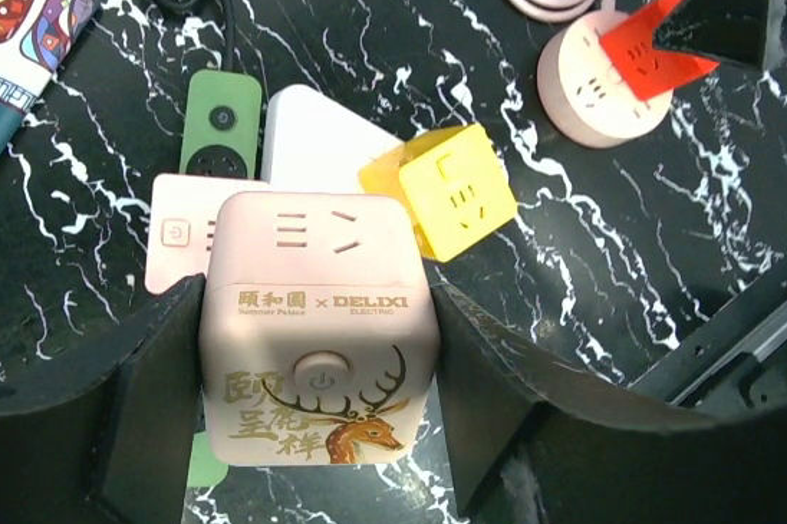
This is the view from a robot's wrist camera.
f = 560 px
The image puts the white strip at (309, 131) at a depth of 34 cm.
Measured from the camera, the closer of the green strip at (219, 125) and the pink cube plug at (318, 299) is the pink cube plug.
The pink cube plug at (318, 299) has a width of 5 cm.
